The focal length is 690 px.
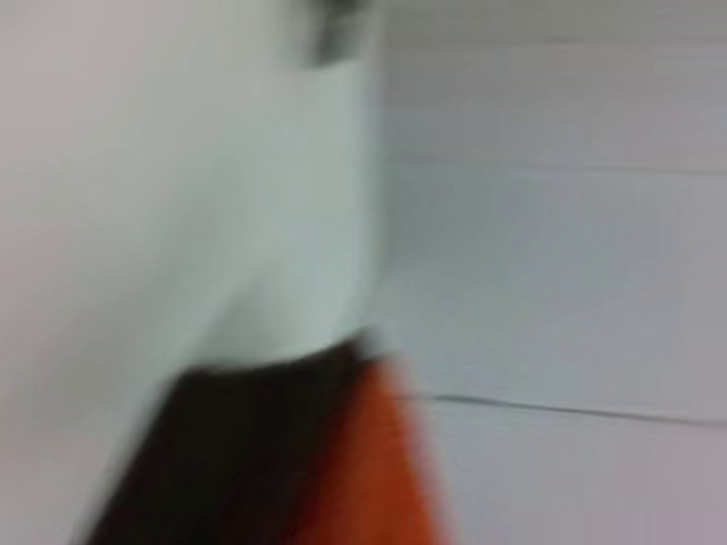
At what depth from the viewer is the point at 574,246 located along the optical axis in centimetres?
78.2

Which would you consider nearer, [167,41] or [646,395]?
[167,41]

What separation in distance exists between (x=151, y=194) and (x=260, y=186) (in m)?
0.123

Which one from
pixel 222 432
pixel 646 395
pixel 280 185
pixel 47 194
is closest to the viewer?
pixel 47 194

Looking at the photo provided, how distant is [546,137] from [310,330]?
0.391 m

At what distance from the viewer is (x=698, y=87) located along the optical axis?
75.2 cm

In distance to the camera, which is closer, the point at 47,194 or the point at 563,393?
the point at 47,194

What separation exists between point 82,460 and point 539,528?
39.3cm

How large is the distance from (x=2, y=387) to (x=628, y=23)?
0.705m

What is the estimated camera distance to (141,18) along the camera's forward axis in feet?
0.998

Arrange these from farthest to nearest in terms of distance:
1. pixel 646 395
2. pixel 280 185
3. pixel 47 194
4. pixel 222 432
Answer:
1. pixel 646 395
2. pixel 280 185
3. pixel 222 432
4. pixel 47 194

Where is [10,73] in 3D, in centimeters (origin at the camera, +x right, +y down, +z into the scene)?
(-12.4, -6.9, 23.9)

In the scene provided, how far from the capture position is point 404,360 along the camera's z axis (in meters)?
0.704

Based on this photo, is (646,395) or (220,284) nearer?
(220,284)

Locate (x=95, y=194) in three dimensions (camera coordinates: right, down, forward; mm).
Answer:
(-114, -33, 288)

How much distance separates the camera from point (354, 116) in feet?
2.059

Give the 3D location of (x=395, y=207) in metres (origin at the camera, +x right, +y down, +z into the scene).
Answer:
(0.029, -0.081, 0.826)

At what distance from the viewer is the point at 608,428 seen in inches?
24.71

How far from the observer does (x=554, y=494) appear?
587 mm

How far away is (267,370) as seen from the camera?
356 mm

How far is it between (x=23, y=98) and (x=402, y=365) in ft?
1.658

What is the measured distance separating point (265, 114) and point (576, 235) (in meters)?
0.469

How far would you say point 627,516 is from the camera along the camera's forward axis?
56.9 cm
